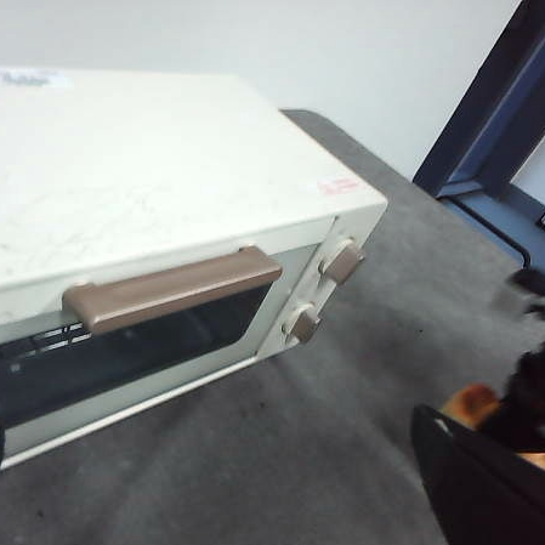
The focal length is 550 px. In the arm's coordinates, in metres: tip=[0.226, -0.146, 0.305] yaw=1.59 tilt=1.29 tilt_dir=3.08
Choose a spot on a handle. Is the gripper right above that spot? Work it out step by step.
Handle: pixel (171, 290)
Where the gripper would land: below the image
Offset right in the image: about 0.000 m
Offset up in the image: about 0.152 m
Image right, in the arm's axes = (cos(yaw), sin(yaw)) = (cos(1.59), sin(1.59)) = (-0.019, 1.000)
Image up, in the arm's axes = (-sin(yaw), cos(yaw)) = (-1.000, -0.019)
Move = offset right * image right + offset up * image up = 0.000 * (-0.019, 1.000) + 0.152 * (-1.000, -0.019) = (-0.152, -0.003) m
Target = tip + move = (0.226, -0.146) + (-0.152, -0.003) = (0.074, -0.149) m
Length of the move = sqrt((-0.152)^2 + (-0.003)^2) = 0.152 m
Lined up (within 0.02 m)? 0.152 >= 0.02, so no
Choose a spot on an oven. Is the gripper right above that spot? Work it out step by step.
Oven: pixel (79, 220)
Where the gripper would land: below the image
Offset right in the image: about -0.055 m
Offset up in the image: about 0.173 m
Image right, in the arm's axes = (cos(yaw), sin(yaw)) = (cos(1.59), sin(1.59)) = (-0.019, 1.000)
Image up, in the arm's axes = (-sin(yaw), cos(yaw)) = (-1.000, -0.019)
Move = offset right * image right + offset up * image up = -0.055 * (-0.019, 1.000) + 0.173 * (-1.000, -0.019) = (-0.172, -0.058) m
Target = tip + move = (0.226, -0.146) + (-0.172, -0.058) = (0.054, -0.204) m
Length of the move = sqrt((-0.172)^2 + (-0.058)^2) = 0.182 m
Lined up (within 0.02 m)? 0.182 >= 0.02, so no
